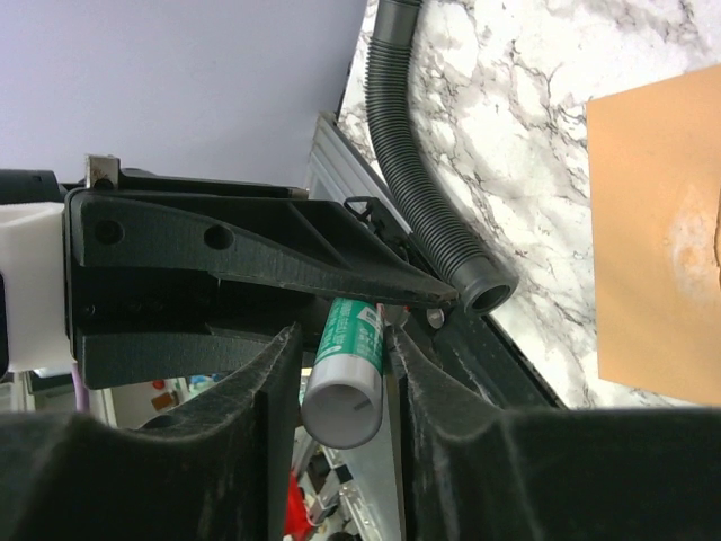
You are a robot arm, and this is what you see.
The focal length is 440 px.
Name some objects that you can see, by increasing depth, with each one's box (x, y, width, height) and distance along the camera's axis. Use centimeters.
- brown cardboard sheet: [587, 66, 134, 340], 29.8 cm
- black corrugated hose: [366, 0, 151, 313], 40.3 cm

